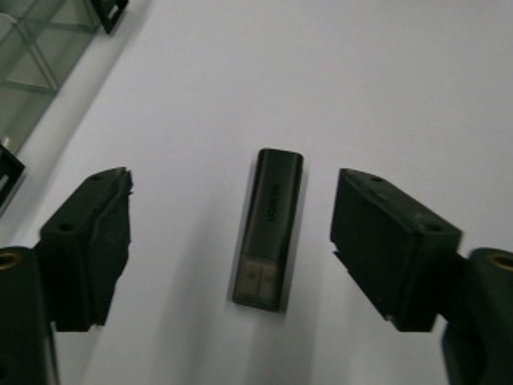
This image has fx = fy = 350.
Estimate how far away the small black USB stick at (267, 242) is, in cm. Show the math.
Physical span ≈ 6.2 cm
Edges: (256, 307), (285, 150)
Span in pixels = √((285 - 256)² + (307 - 150)²) = 160 px
Distance from the camera = focal length × physical span / span in pixels = 350 × 6.2 / 160 = 13.6 cm
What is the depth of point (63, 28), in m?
0.167
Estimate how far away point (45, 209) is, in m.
0.145
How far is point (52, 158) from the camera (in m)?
0.157
